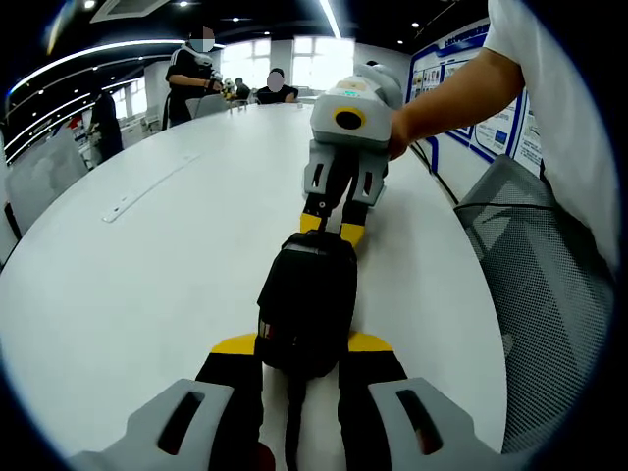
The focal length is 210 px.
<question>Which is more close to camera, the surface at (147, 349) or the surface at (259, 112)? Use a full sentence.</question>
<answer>Checking the surface at (147, 349) against the surface at (259, 112), the one with less depth is the surface at (147, 349).</answer>
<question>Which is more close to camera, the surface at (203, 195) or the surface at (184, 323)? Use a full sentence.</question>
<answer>Checking the surface at (203, 195) against the surface at (184, 323), the one with less depth is the surface at (184, 323).</answer>
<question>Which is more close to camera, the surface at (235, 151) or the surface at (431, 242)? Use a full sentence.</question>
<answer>Checking the surface at (235, 151) against the surface at (431, 242), the one with less depth is the surface at (431, 242).</answer>
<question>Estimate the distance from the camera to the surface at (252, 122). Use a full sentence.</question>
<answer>Seen from the camera, the surface at (252, 122) lies at a depth of 0.788 m.</answer>
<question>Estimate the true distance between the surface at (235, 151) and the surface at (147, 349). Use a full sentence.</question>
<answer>The Euclidean distance from the surface at (235, 151) to the surface at (147, 349) measures 0.469 m.</answer>
